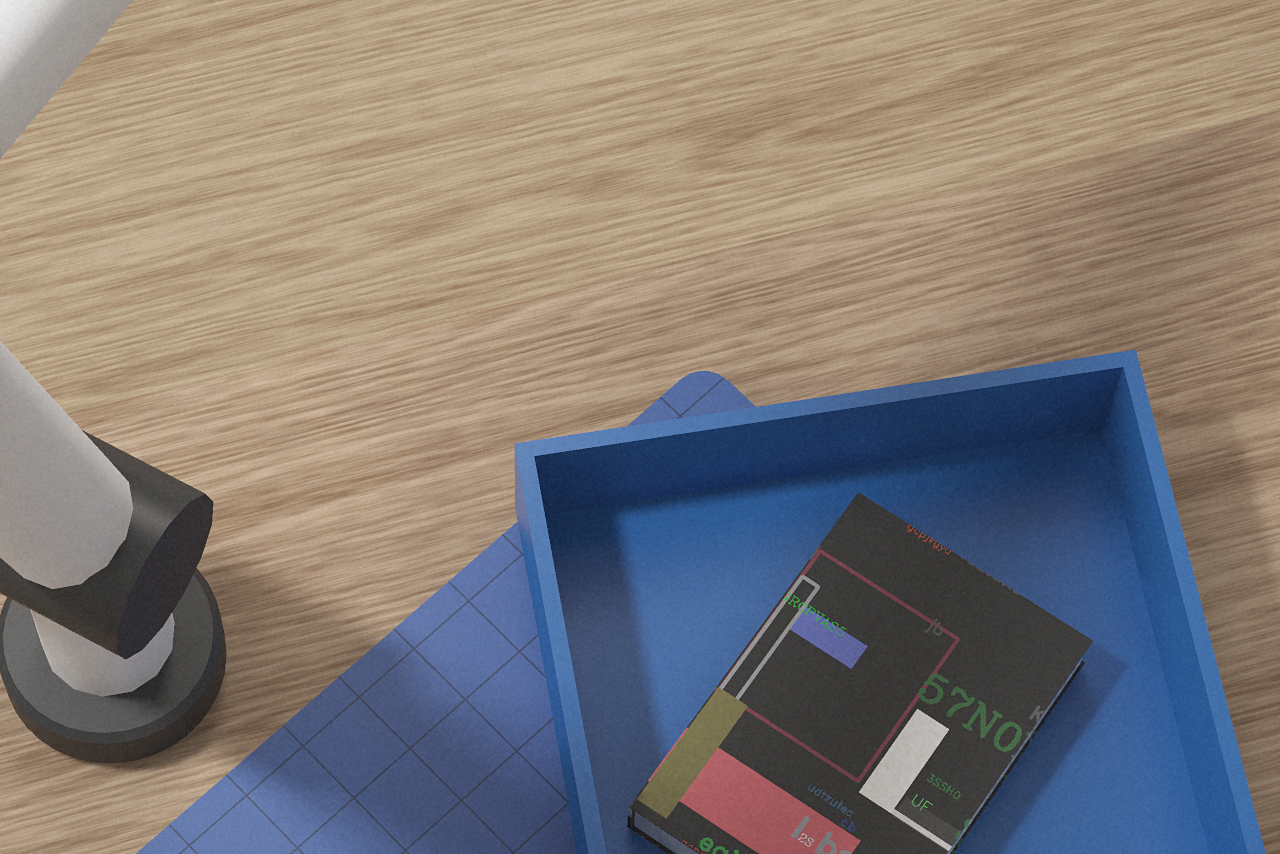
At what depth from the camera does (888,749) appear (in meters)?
1.76

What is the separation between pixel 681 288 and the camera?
1893mm

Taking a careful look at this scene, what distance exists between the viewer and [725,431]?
1783mm

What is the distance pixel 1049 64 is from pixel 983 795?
3.983 ft

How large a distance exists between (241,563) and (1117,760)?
0.43 meters

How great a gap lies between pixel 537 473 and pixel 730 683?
0.14 metres

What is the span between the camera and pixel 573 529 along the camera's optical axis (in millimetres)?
1833

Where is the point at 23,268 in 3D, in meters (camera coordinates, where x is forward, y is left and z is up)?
(2.775, 0.453, 0.116)

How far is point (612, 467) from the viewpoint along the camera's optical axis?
1.80m

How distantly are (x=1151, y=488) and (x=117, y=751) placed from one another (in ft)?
1.64

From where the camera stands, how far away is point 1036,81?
9.395ft

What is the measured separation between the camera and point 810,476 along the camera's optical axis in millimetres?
1848

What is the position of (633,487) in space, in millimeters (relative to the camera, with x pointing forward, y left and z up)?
(1824, 3, -29)

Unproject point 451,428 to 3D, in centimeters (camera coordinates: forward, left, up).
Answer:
(185.8, 9.3, -0.1)

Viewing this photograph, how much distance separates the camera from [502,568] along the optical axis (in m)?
1.83

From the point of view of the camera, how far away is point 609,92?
9.349 feet

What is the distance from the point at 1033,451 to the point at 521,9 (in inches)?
43.68

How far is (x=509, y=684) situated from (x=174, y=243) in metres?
1.06
